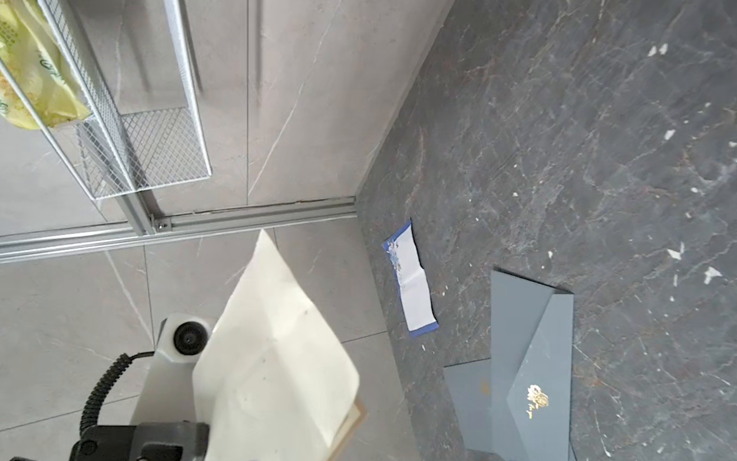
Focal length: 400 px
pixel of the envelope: (x=272, y=378)
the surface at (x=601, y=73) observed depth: 303 millimeters
